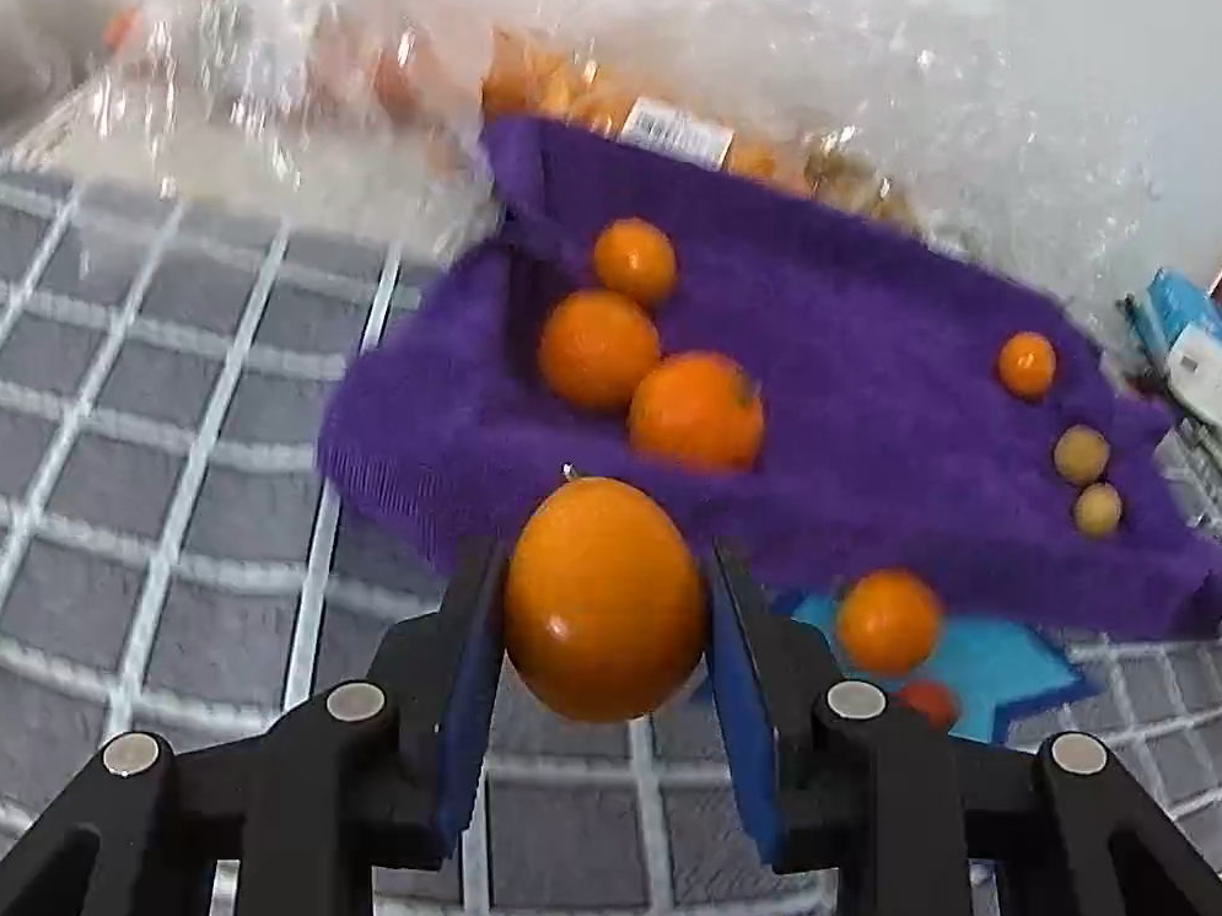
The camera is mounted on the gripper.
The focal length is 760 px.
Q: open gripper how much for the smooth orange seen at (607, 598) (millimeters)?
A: Close to 29 millimeters.
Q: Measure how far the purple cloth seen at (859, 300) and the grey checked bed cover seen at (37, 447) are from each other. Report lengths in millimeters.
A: About 355 millimeters.
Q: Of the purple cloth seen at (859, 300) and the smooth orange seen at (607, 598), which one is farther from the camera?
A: That would be the purple cloth.
